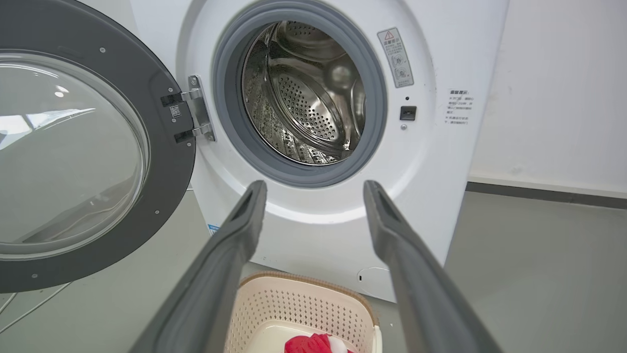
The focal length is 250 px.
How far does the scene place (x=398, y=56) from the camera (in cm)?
35.2

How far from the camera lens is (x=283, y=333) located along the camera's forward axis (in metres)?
0.570

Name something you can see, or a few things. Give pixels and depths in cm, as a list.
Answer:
- open door (161, 147): 46.7 cm
- machine (422, 162): 39.7 cm

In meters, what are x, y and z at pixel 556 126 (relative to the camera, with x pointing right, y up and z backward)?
(0.787, 0.162, -0.780)

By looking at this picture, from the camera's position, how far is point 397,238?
82mm

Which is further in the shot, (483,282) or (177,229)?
(177,229)

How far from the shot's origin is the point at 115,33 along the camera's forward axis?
0.371 meters

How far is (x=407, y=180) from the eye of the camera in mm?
426

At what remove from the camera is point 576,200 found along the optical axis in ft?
2.814

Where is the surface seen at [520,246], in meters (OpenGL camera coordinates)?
(0.631, -0.213, -0.742)

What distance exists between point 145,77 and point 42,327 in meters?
0.770

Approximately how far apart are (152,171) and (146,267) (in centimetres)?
50.9

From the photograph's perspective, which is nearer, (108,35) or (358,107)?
(108,35)

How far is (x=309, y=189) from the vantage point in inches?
20.98

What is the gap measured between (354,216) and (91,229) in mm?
486

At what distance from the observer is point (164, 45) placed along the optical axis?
46.1cm

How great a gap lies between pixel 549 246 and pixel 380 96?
2.550ft
